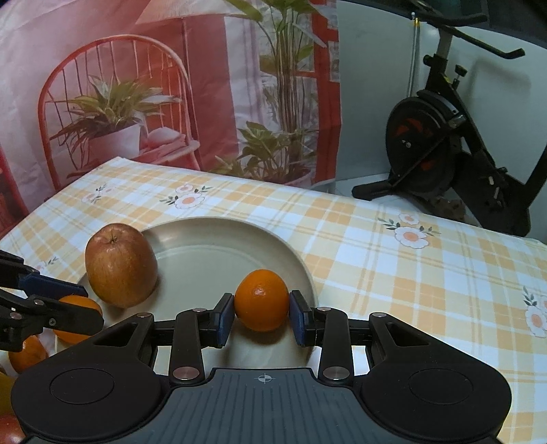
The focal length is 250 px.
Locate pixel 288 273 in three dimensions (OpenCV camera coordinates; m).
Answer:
(0.020, 0.025, 0.185)

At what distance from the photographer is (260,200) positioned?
30.6 centimetres

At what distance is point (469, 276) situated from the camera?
0.586 feet

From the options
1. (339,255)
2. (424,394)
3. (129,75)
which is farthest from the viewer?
(129,75)

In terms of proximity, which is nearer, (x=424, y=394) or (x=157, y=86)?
(x=424, y=394)

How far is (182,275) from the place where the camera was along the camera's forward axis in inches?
8.17

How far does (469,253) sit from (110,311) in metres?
0.346

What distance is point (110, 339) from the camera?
0.230 feet

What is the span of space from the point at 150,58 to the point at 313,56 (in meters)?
0.478

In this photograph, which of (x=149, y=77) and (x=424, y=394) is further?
(x=149, y=77)

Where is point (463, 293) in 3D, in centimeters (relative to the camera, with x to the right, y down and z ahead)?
(17.5, 4.7, 16.7)

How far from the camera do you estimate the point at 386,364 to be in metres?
0.056

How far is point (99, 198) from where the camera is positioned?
36.2 centimetres

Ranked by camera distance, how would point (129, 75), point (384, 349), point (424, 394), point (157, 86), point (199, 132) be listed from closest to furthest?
point (424, 394) < point (384, 349) < point (129, 75) < point (157, 86) < point (199, 132)

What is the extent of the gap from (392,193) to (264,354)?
1272mm

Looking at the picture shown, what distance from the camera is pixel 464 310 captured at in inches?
6.04

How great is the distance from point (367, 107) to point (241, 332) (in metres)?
1.331

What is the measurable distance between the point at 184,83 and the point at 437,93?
38.08 inches

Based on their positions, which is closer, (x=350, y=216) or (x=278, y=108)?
(x=350, y=216)

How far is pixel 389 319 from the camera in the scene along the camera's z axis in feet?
0.276

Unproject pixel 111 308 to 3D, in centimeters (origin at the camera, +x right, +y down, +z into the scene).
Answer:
(-12.6, 5.9, 18.2)

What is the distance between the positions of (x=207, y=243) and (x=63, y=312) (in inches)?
5.48

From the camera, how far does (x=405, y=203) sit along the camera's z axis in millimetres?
1120
